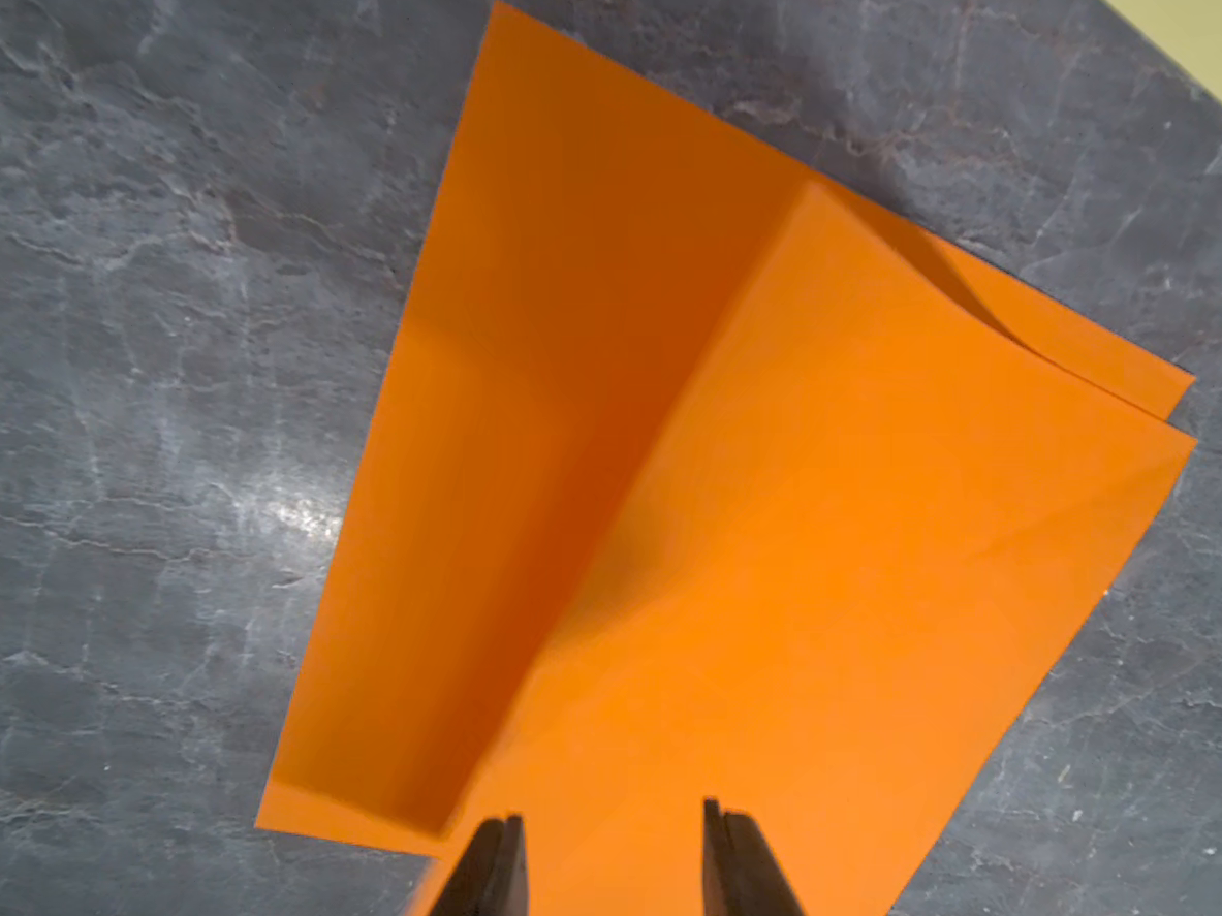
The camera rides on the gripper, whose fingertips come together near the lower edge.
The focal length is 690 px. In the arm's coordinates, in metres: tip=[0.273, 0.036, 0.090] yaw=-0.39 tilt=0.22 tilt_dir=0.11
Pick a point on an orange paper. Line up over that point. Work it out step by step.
Orange paper: pixel (763, 481)
Where the gripper would land: (541, 576)
Gap right in the image ≈ 0.055 m
Gap up in the image ≈ 0.019 m
Image right, in the arm's axes = (cos(yaw), sin(yaw)) = (cos(-0.39), sin(-0.39)) = (0.925, -0.380)
Image up, in the arm's axes = (-sin(yaw), cos(yaw)) = (0.380, 0.925)
Move = gap right * image right + gap up * image up = 0.055 * (0.925, -0.380) + 0.019 * (0.380, 0.925) = (0.058, -0.003) m
Target = tip + move = (0.273, 0.036) + (0.058, -0.003) = (0.331, 0.033) m
Distance to move = sqrt(0.058^2 + (-0.003)^2) = 0.058 m
Lined up before the move (within 0.02 m)? 0.058 >= 0.02, so no
